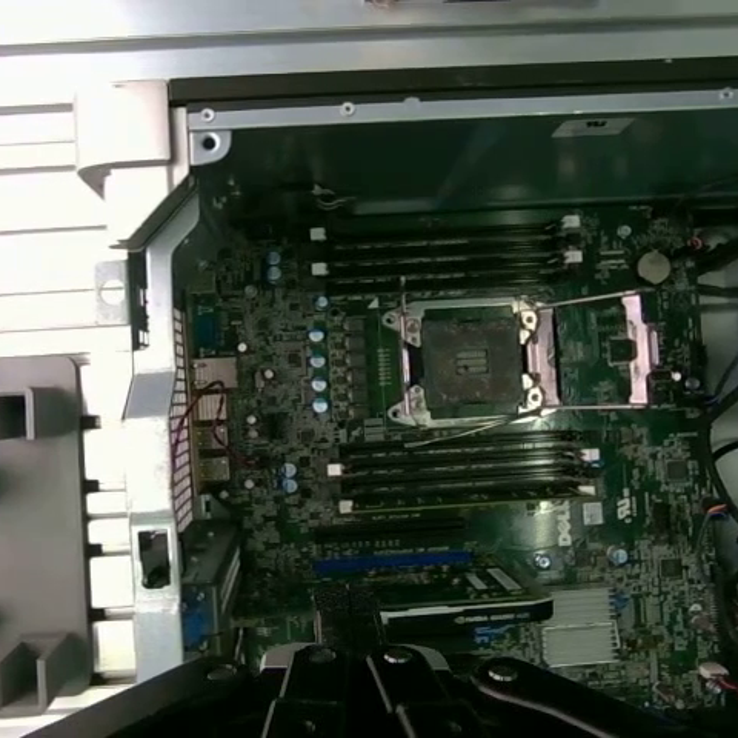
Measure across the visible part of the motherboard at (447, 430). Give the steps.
Actual size ~ 25.8 cm
Edge pixels: (442, 217), (454, 653)
Size in the image = sqrt((454 - 442)**2 + (653 - 217)**2) = 436 px
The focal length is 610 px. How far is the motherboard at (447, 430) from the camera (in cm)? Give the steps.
Distance = focal length * actual size / size in the image = 610 * 25.8 / 436 = 36.1 cm
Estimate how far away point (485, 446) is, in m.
0.360
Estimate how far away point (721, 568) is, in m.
0.371
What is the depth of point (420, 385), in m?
0.361
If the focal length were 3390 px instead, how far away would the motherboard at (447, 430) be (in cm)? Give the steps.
Distance = focal length * actual size / size in the image = 3390 * 25.8 / 436 = 200.6 cm
